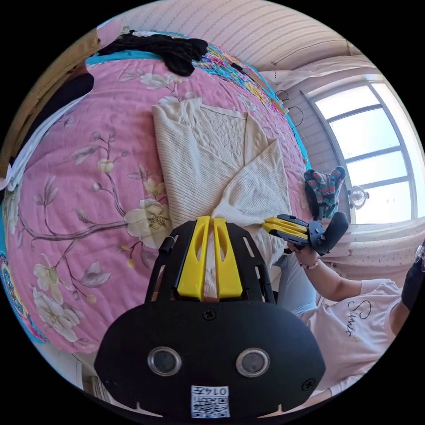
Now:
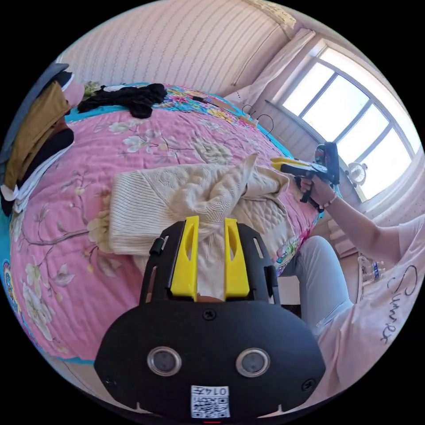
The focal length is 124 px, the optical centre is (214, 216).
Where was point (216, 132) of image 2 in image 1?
[254, 115]
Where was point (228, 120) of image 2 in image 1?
[262, 101]
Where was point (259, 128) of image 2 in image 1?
[287, 118]
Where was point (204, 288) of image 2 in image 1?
hidden
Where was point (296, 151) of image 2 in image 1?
[312, 152]
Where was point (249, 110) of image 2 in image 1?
[280, 92]
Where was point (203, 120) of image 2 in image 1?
[242, 96]
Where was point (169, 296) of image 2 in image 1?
on the gripper
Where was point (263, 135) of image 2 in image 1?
[289, 127]
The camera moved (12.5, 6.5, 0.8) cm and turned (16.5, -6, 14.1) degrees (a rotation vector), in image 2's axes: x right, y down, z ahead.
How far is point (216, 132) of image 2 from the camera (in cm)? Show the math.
Match in image 1: (254, 115)
Lens distortion: too large to triangulate
Depth: about 55.5 cm
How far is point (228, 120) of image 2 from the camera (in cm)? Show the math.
Match in image 1: (262, 101)
Lens distortion: too large to triangulate
Depth: about 78.9 cm
